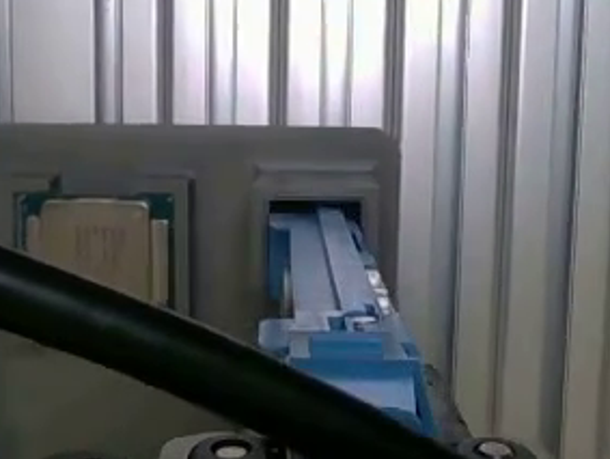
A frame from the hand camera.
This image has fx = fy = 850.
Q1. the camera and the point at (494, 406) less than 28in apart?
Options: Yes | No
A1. Yes

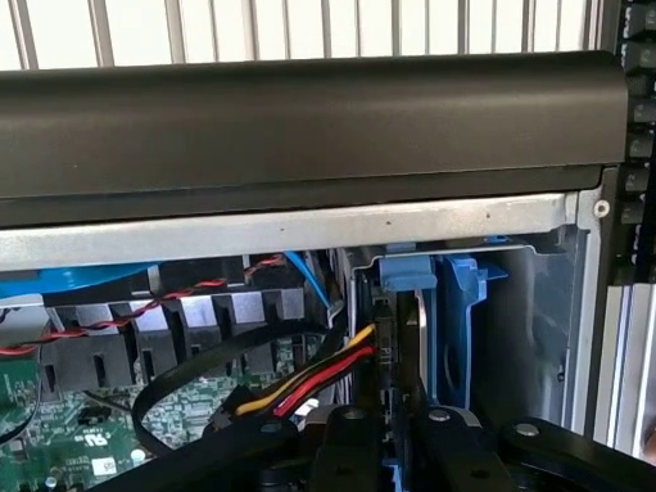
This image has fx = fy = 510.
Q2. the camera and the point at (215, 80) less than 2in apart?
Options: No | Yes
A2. No

